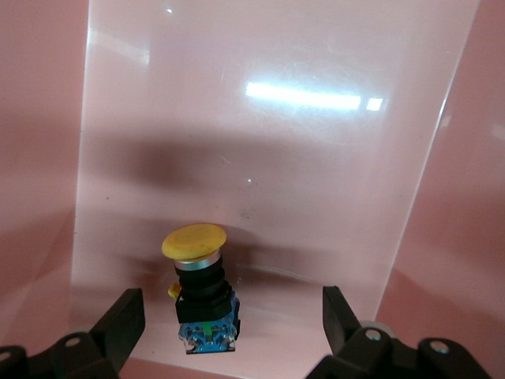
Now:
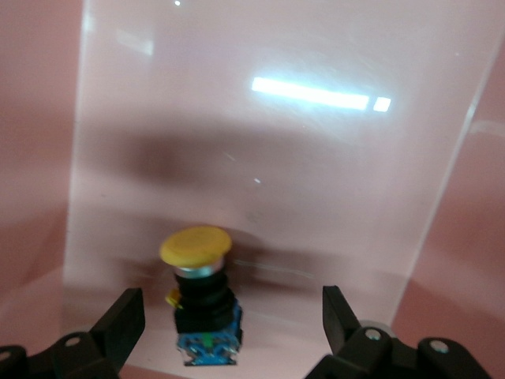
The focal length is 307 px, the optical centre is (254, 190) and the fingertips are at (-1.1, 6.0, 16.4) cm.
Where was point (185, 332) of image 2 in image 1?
[186, 322]
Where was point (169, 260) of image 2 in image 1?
[170, 255]
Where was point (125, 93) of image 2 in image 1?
[126, 102]
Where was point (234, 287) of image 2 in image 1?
[231, 280]
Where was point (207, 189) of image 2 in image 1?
[204, 189]
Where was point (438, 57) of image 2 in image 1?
[409, 62]
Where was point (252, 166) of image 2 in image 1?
[245, 168]
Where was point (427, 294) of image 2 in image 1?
[408, 281]
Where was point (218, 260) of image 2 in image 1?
[215, 253]
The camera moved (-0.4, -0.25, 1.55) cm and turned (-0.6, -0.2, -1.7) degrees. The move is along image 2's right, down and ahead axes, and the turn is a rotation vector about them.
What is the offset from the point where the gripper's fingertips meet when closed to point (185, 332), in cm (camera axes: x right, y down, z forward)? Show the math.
Match in image 1: (186, 322)
Lens distortion: small
Without the rotation = (186, 322) rotated by (0.6, 0.2, 1.7) degrees = (184, 316)
Shift in y = 316 − 332 = -16 px
Pixels from centre = 316 − 190 = 126 px
Depth = (focal length × move down − pixels from centre × move ahead) / shift = (307 × (-0.25) − 126 × 1.55) / (-16) = (-76.75 − 195.3) / (-16) = -272.05 / (-16) = 17.0 cm
Right of the camera = (x − centre x) × depth / focal length = (185 − 254) × 17.0 / 307 = -3.8 cm
Down from the camera = (y − centre y) × depth / focal length = (332 − 190) × 17.0 / 307 = 7.9 cm
Offset = (right, down, depth) − fingertips = (-3.8, 7.9, 17.0) − (-1.1, 6.0, 16.4) = (-2.7, 1.9, 0.6) cm
Between the fingers? no
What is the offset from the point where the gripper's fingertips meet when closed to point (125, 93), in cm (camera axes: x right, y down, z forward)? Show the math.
Match in image 1: (126, 102)
Lens distortion: small
Without the rotation = (126, 102) rotated by (0.6, 0.2, 1.7) degrees = (130, 95)
Shift in x = 130 − 125 = 5 px, too small to triangulate
Depth by eye ≈ 17.4 cm
Right of the camera = (x − centre x) × depth / focal length = (125 − 254) × 17.4 / 307 = -7.3 cm
Down from the camera = (y − centre y) × depth / focal length = (93 − 190) × 17.4 / 307 = -5.5 cm
Offset = (right, down, depth) − fingertips = (-7.3, -5.5, 17.4) − (-1.1, 6.0, 16.4) = (-6.2, -11.5, 1.0) cm
Between the fingers? no
